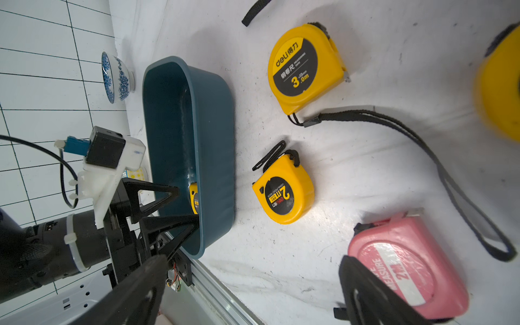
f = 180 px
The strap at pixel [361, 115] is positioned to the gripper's right.
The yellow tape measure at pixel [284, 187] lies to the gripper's right.
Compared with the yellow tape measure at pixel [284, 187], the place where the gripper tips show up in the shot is lower.
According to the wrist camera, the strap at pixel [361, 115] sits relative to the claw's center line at 6 cm up.
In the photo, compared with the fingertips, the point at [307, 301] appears lower.
